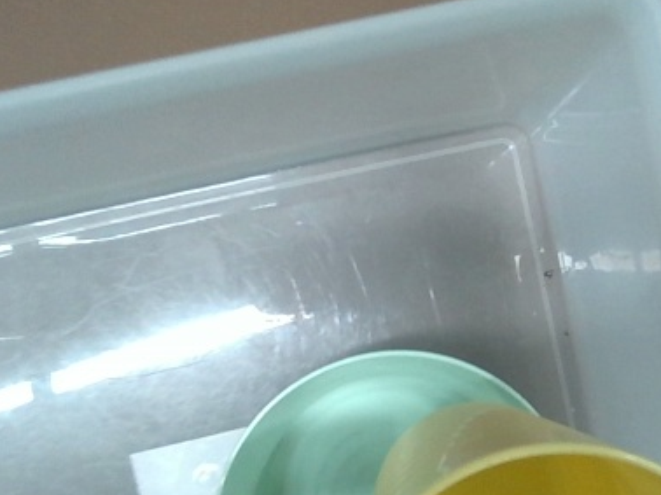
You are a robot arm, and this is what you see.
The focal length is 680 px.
Could you work out the distance between pixel (x=385, y=60) and pixel (x=245, y=27)? [centimetres] 10.8 centimeters
Pixel (x=245, y=27) vs pixel (x=291, y=464): how much deeper into the scene is the first? [centimetres] 4.0 centimeters
what depth is pixel (x=249, y=76) at
[centimetres] 17.4 centimeters
Which lies at a shorter distance from the camera: pixel (x=385, y=60) or pixel (x=403, y=336)? pixel (x=385, y=60)
i need the depth for pixel (x=487, y=315)
[centimetres] 25.9 centimeters
Can you tell how far pixel (x=480, y=18) is from the camera? [centimetres] 16.6 centimeters
